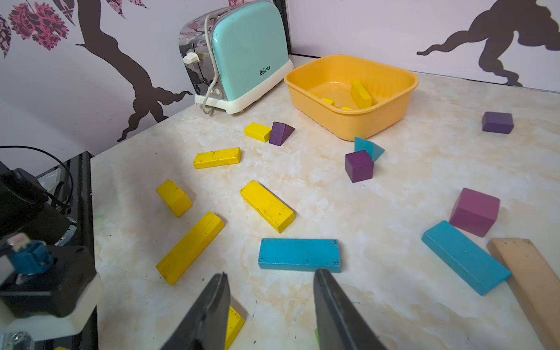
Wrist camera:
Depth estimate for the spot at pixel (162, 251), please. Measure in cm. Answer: About 29.7 cm.
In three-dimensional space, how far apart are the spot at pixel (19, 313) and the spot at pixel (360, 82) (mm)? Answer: It comes to 550 mm.
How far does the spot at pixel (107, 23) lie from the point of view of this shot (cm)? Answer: Somewhere near 47.8 cm.
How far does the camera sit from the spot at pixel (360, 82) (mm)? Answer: It's 469 mm away.
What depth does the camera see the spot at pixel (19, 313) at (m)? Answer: 0.120 m or so.
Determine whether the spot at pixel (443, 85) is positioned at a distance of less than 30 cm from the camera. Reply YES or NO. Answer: NO
